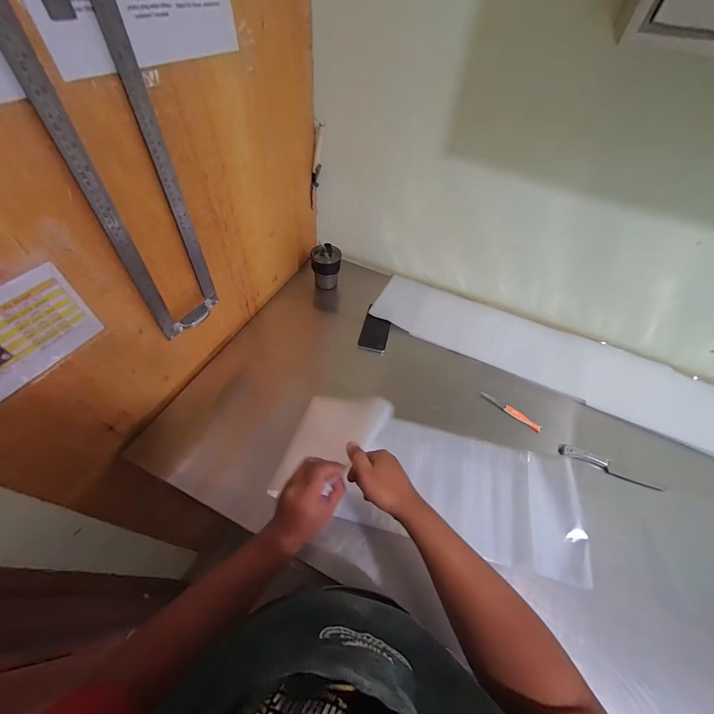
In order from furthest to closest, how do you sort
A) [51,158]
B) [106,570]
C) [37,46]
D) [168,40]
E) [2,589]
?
[106,570] > [2,589] > [168,40] > [51,158] > [37,46]

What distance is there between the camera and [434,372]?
799 mm

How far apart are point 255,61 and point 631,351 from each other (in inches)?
44.09

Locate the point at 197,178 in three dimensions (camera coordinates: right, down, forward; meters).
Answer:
(-0.280, -0.313, 0.543)

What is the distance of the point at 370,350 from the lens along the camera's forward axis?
2.668 feet

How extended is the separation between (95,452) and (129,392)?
0.119m

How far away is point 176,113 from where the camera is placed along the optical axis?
0.464 meters

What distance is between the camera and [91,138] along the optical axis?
37.8 centimetres

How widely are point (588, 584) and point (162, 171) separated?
958mm

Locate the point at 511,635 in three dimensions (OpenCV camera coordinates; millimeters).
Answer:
(161, 291, 322)

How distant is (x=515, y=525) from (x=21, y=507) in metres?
0.856

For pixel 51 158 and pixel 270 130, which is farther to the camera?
pixel 270 130

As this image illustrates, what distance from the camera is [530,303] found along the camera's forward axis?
0.906m

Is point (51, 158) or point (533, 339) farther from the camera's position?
point (533, 339)

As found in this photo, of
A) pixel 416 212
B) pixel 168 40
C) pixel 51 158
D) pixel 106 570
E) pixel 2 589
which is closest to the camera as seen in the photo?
pixel 51 158

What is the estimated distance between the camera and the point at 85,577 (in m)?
0.646

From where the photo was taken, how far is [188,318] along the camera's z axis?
24.75 inches

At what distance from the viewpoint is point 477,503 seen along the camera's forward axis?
0.596 metres

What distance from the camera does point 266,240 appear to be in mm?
792

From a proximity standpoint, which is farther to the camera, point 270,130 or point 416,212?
point 416,212

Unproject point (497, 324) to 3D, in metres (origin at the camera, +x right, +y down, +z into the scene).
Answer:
(0.400, -0.093, 0.880)

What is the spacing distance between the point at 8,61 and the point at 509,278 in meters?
0.971

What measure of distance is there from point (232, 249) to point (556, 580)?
892 mm
